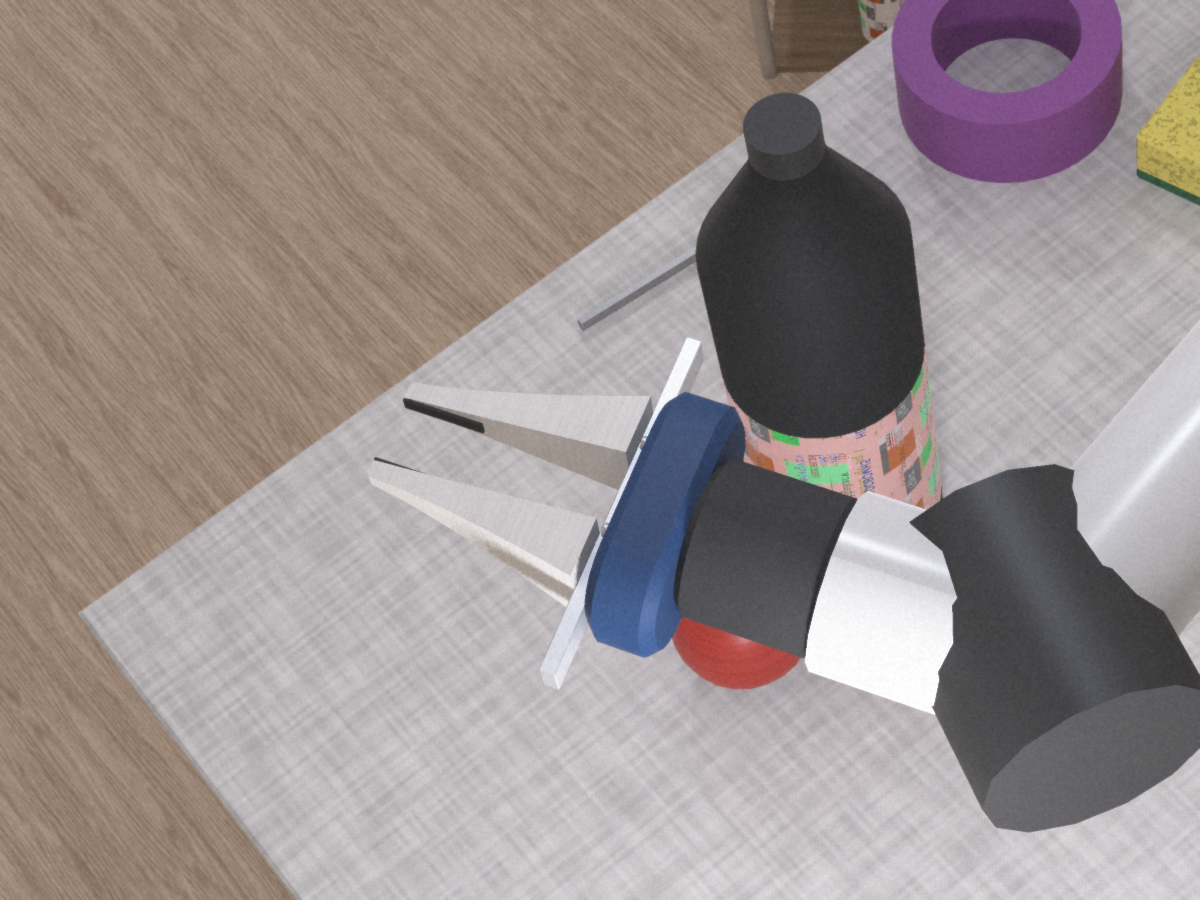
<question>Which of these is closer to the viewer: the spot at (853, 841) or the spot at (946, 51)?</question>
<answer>The closer one is the spot at (853, 841).</answer>
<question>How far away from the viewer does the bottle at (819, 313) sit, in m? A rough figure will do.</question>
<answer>1.1 meters or so.</answer>
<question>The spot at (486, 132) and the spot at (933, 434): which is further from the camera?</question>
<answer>The spot at (486, 132), I'd say.</answer>
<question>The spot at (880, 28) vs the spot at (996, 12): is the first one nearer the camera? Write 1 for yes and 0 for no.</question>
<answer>0</answer>
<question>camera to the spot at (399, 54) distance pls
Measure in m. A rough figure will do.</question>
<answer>Looks like 2.7 meters.</answer>
